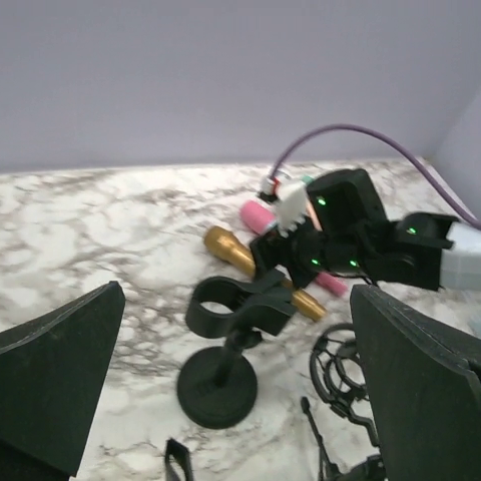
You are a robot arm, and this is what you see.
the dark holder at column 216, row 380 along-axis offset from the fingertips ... 4.3in
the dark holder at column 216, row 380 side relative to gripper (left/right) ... left
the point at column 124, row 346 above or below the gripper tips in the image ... below
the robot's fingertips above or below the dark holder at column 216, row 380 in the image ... above
